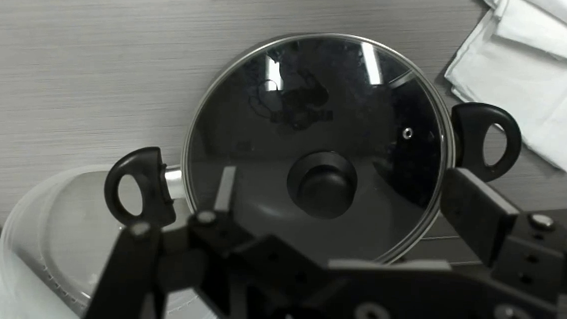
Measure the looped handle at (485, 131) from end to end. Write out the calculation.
Actual size ≈ 7.2 cm
Edge pixels: (483, 103), (491, 180)
Apparent size = √((491 − 483)² + (180 − 103)²) = 77 px
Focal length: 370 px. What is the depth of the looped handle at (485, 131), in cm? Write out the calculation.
Depth = focal length × actual size / apparent size = 370 × 7.2 / 77 = 34.6 cm
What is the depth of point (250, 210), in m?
0.342
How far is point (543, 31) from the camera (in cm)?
39.0
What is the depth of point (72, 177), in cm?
45.0
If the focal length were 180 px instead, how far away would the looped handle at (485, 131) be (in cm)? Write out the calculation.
Depth = focal length × actual size / apparent size = 180 × 7.2 / 77 = 16.8 cm
